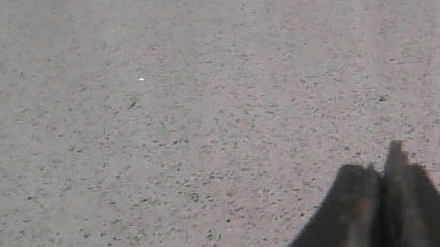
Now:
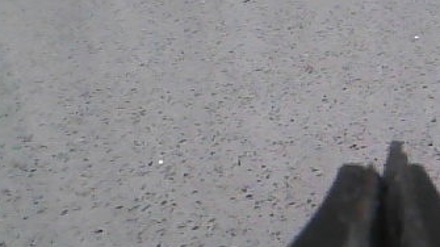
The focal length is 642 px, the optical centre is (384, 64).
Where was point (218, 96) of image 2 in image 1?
[106, 232]
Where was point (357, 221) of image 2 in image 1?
on the gripper
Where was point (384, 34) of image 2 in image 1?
[265, 145]
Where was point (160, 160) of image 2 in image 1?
out of view
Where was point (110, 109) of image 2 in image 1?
out of view
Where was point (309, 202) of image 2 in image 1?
out of view
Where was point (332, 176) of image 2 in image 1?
out of view
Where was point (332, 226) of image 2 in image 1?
on the gripper
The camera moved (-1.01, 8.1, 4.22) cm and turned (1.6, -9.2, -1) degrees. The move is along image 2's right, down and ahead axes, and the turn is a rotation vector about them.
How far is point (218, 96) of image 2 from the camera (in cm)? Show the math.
Match in image 1: (106, 232)
Lens distortion: small
Corrected for the turn = (106, 232) rotated by (-1.6, 9.2, 1) degrees = (217, 238)
Shift in y = 238 - 96 = 142 px
Pixels from centre = 238 - 64 = 174 px
Depth = (focal length * move down - pixels from centre * move ahead) / shift = (642 * 8.1 - 174 * 4.22) / 142 = (5200.2 - 734.28) / 142 = 4465.92 / 142 = 31.5 cm
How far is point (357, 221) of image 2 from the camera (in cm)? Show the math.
Match in image 1: it moves with the camera, so can't triangulate
Depth by eye ≈ 9.5 cm
